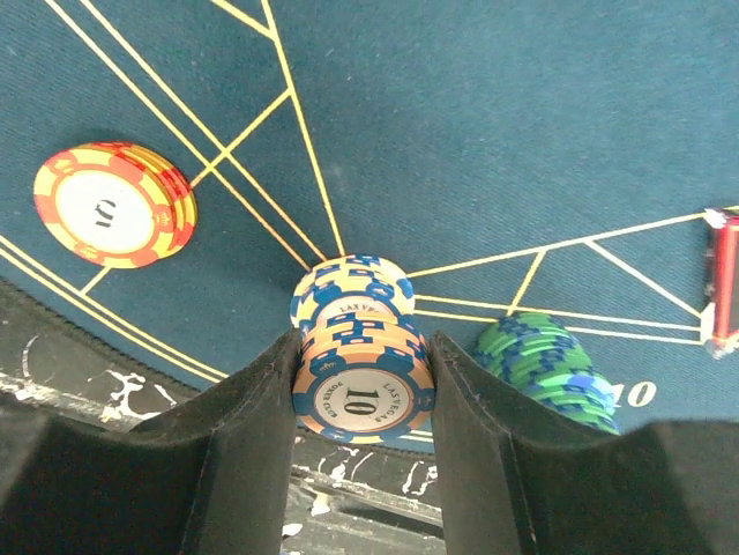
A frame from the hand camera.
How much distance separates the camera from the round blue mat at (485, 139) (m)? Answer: 0.138 m
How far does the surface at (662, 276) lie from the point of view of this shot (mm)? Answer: 171 mm
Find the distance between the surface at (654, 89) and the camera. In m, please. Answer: 0.131 m
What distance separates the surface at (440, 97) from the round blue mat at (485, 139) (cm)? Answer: 1.9 cm
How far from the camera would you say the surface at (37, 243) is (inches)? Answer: 6.0 in
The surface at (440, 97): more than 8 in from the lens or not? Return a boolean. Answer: false
